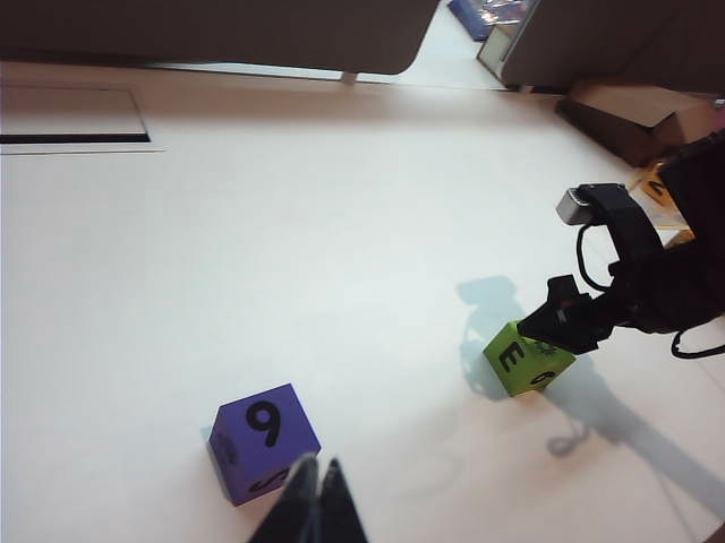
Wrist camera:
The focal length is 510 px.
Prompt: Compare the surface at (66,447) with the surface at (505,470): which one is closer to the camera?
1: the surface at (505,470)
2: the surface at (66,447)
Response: 2

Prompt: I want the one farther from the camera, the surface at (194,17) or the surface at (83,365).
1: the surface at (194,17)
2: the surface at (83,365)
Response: 1

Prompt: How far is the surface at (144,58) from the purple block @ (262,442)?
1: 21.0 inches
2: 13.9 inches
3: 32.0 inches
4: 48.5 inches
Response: 1

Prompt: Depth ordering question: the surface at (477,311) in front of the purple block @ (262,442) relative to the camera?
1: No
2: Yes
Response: 1

